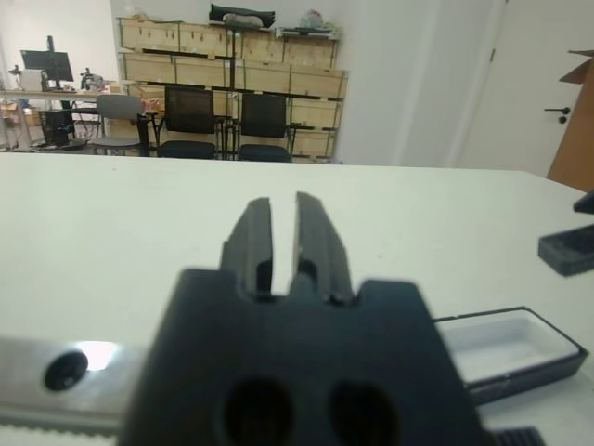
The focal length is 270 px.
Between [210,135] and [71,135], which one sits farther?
[71,135]

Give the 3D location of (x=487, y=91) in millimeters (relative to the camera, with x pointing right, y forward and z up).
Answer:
(1886, 2464, 1207)

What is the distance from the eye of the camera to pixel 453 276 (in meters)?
0.273

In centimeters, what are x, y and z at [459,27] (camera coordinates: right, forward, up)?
(157.0, 235.3, 172.2)

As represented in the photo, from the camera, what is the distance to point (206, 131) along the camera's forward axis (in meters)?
2.234

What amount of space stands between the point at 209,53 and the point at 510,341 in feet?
8.837

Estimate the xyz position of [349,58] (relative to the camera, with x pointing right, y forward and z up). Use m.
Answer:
(0.621, 2.461, 1.494)

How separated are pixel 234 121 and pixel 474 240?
227.7 cm

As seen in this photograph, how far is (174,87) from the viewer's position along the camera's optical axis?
211.9 centimetres

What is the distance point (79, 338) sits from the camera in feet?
0.576

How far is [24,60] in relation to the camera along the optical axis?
8.907ft

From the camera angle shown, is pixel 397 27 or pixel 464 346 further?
pixel 397 27

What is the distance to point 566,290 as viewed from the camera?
263 mm

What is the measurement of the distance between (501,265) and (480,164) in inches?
110.89

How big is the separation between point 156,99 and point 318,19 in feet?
5.325

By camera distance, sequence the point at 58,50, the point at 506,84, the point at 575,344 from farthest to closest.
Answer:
the point at 58,50 → the point at 506,84 → the point at 575,344

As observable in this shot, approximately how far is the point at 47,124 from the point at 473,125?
4.353m

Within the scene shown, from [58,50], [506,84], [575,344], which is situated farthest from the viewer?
[58,50]

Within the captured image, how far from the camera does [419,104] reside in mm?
2585

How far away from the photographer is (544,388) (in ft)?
0.534

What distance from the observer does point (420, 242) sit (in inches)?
13.09

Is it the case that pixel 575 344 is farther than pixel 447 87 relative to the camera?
No

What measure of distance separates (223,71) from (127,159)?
6.819 ft
